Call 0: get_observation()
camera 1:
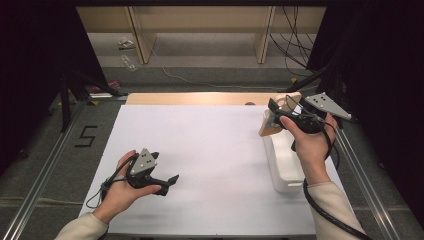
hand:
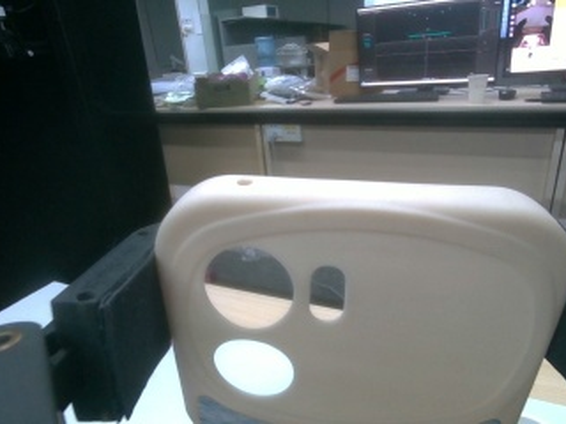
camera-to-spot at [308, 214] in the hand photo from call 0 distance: 0.070 m.
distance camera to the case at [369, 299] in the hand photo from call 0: 0.073 m.
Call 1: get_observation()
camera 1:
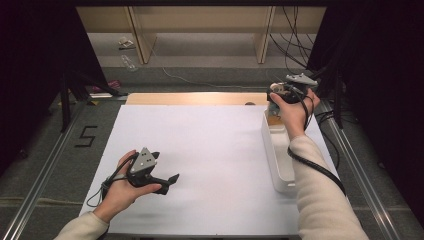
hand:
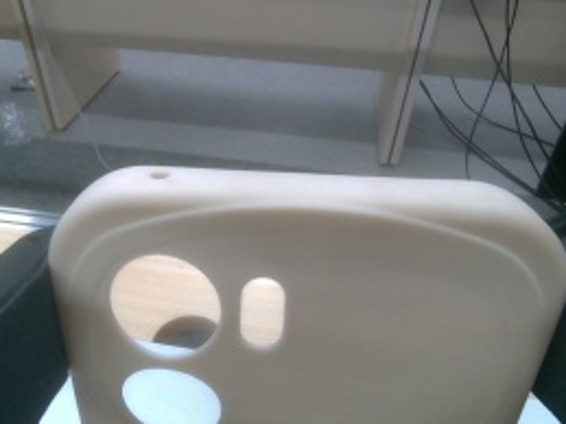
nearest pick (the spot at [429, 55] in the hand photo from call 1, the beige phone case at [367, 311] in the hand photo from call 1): The beige phone case at [367, 311] in the hand photo from call 1.
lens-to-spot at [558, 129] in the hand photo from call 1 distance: 1.710 m.
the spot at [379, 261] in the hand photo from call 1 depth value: 0.071 m.
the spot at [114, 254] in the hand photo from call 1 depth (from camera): 0.072 m.
